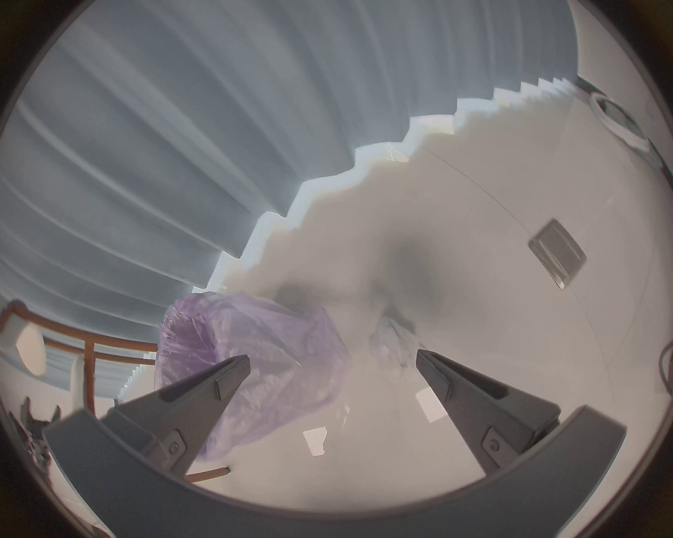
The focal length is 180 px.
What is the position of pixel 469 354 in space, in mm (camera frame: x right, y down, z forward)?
(207, 133, 227)

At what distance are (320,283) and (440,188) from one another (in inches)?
13.35

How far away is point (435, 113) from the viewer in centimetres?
39.7

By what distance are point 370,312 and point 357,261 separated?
110mm

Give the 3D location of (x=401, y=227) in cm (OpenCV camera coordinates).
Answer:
(13.6, -8.7, 36.0)

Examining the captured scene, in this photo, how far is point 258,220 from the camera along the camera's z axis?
55.3cm

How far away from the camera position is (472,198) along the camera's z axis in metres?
0.302

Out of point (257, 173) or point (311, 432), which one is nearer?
point (311, 432)

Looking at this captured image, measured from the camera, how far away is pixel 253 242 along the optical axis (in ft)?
1.854

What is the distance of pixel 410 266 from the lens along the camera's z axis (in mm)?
332

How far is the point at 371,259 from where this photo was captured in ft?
1.229

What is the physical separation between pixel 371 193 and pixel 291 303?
0.329 metres

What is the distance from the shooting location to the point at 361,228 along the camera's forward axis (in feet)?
1.332

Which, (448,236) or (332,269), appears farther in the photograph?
(332,269)

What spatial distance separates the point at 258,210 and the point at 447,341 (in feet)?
1.961

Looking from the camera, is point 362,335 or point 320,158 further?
point 320,158

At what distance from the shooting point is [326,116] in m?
0.341

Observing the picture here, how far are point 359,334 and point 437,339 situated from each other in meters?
0.140

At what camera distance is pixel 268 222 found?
56.5cm

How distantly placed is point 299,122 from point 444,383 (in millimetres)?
508

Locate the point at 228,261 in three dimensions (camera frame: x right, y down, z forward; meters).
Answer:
(-0.400, -0.027, 0.616)
